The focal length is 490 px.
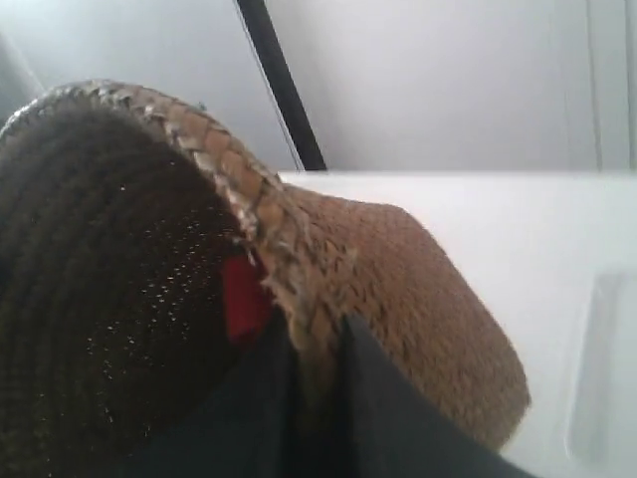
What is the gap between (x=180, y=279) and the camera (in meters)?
0.206

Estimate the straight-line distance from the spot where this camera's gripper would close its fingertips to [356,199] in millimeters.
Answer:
749

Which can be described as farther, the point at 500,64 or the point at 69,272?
the point at 500,64

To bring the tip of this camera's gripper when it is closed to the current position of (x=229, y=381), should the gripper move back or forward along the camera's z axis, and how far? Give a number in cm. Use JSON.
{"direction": "back", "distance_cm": 3.3}

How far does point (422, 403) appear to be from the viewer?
0.077m

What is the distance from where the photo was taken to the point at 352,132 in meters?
1.249

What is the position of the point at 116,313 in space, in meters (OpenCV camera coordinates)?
(-0.081, 0.039, 0.201)

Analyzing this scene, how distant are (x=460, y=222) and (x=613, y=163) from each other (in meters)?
0.483

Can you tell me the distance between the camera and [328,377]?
92mm

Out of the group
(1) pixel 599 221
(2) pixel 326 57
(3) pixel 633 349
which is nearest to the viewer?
(3) pixel 633 349

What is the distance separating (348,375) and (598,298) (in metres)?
0.496

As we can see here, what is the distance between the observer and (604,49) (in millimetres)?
868

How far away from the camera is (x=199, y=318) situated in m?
0.210

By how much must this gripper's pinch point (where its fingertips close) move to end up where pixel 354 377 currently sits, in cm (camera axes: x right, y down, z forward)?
(0.5, -0.5, -3.3)

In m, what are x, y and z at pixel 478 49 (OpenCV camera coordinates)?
(0.317, -0.333, 0.973)

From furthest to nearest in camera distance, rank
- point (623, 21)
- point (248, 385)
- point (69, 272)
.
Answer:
point (623, 21)
point (69, 272)
point (248, 385)

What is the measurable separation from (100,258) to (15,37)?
74.74 inches

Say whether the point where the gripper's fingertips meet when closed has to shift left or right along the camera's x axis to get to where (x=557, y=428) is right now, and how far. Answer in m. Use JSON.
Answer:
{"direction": "right", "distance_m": 0.196}

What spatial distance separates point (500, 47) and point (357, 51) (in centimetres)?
30.2

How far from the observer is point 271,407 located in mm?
78

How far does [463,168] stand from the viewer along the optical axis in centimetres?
115.5

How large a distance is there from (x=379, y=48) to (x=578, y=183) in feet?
1.845

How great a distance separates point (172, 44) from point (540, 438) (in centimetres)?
130.5

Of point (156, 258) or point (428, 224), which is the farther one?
point (428, 224)

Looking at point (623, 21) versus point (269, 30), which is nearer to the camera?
point (623, 21)

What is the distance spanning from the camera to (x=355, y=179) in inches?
36.41

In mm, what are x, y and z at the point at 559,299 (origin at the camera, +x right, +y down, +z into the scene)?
(253, 84, 517)
